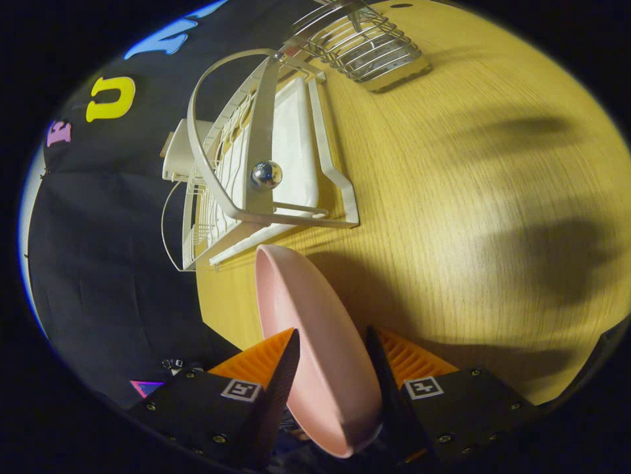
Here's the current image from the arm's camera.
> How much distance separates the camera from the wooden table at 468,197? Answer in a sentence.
The range from the camera to the wooden table at 468,197 is 0.089 meters.
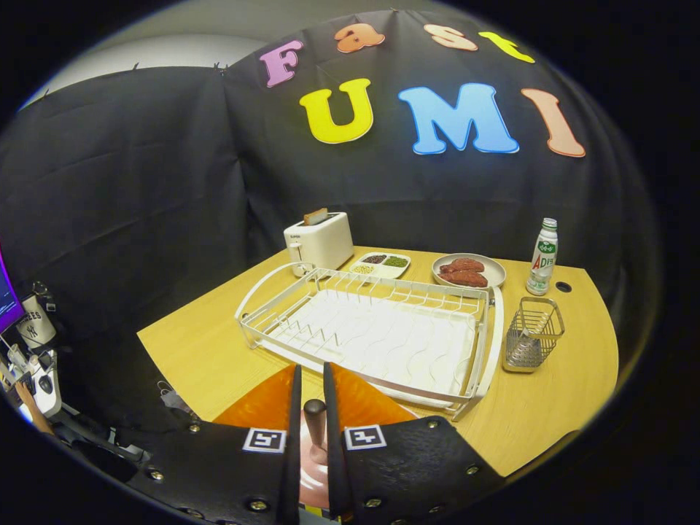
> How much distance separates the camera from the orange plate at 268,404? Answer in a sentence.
The range from the camera to the orange plate at 268,404 is 0.086 meters.
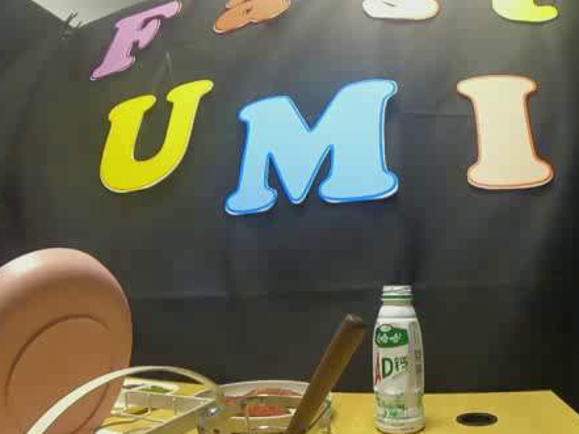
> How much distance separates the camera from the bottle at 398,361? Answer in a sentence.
The range from the camera to the bottle at 398,361 is 0.443 meters.
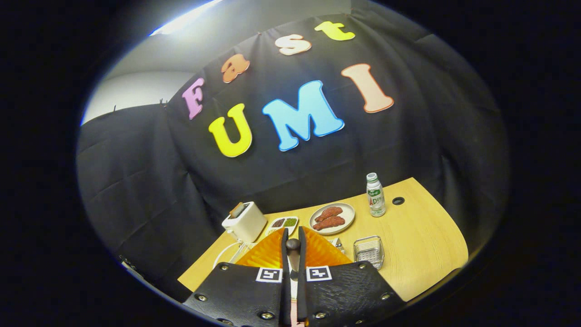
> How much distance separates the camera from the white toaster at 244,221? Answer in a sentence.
The range from the camera to the white toaster at 244,221 is 0.634 meters.
